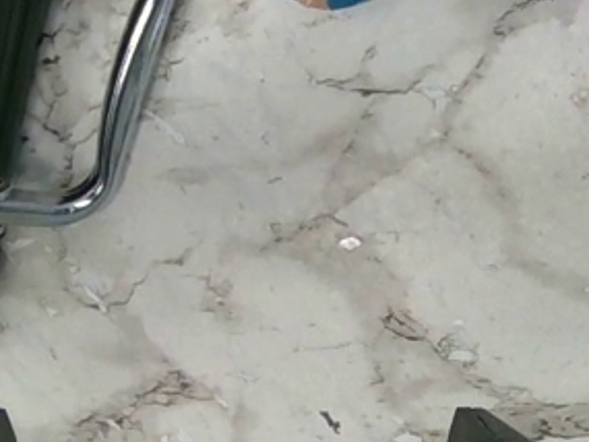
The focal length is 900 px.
Prompt: closer one? the spot at pixel 91,85 / the spot at pixel 418,131
A) the spot at pixel 418,131
B) the spot at pixel 91,85
Response: A)

Prompt: Estimate how far the spot at pixel 513,374 lies from the spot at pixel 418,131 in the physical scene.
A) 35.1 cm
B) 3.4 cm
C) 16.1 cm
D) 7.4 cm
Response: D)

Prompt: What's the depth to the spot at pixel 40,166?
A) 53.5 cm
B) 29.6 cm
C) 16.4 cm
Response: B)

Prompt: Does the spot at pixel 304,242 sit beyond the 40 cm mark from the camera?
A) Yes
B) No
Response: B)

Prompt: What's the depth of the spot at pixel 65,397 in this frame?
A) 71.2 cm
B) 148.9 cm
C) 34.1 cm
Response: C)

Prompt: what depth is the spot at pixel 478,67 at
A) 12.1 cm
B) 40.9 cm
C) 22.2 cm
Response: C)

Prompt: Say whether the spot at pixel 513,374 is located less than 10 cm from the camera that shot this.
A) No
B) Yes
Response: A)

Prompt: What distance separates the spot at pixel 40,166 from the spot at pixel 478,67?
A) 4.4 cm
B) 8.1 cm
C) 14.9 cm
Response: C)

